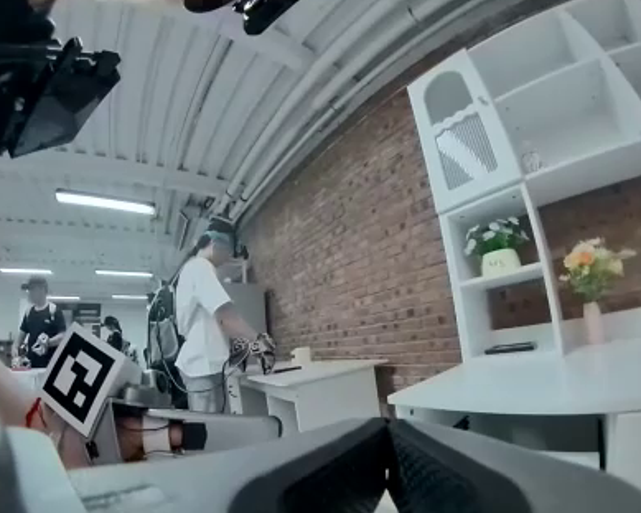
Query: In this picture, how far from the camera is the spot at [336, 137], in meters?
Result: 1.98
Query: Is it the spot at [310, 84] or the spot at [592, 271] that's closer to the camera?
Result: spot at [592, 271]
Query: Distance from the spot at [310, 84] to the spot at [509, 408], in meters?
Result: 1.97
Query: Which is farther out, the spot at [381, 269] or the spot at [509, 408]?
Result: spot at [381, 269]
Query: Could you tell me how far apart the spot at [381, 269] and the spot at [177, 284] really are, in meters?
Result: 1.07
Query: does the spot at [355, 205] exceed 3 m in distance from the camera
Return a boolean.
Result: false
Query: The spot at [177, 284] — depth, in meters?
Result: 1.22
